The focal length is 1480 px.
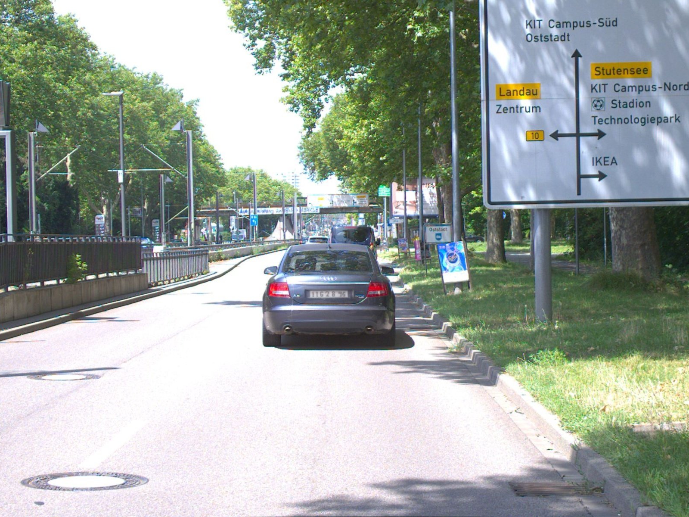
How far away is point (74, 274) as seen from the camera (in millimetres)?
28904

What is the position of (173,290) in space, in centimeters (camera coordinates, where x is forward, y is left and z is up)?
(3861, 446, -83)

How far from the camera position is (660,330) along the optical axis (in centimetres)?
1852

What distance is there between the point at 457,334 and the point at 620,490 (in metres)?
14.0

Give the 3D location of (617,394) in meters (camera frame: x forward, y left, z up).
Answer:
(12.56, -2.33, -1.16)

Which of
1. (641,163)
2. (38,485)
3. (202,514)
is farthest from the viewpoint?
(641,163)

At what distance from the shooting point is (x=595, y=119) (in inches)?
857

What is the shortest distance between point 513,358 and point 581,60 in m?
6.72

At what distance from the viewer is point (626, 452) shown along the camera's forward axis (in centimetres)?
926

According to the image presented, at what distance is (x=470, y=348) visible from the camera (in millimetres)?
19553

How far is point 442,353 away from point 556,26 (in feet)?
18.0

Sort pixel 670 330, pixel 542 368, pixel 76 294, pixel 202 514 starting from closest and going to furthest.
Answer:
pixel 202 514
pixel 542 368
pixel 670 330
pixel 76 294

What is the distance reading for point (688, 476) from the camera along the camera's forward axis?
834 cm

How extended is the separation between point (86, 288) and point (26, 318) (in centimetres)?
515

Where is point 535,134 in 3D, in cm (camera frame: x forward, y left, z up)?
(2186, -284, 183)

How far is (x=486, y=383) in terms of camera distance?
1572cm

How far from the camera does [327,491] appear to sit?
891 cm

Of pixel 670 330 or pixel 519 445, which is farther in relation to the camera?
pixel 670 330

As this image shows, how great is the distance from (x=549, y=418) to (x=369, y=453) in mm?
1932

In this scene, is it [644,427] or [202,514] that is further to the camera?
[644,427]

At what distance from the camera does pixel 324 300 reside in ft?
62.6

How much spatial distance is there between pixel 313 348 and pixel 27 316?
20.0 ft

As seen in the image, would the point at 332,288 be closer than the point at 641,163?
Yes
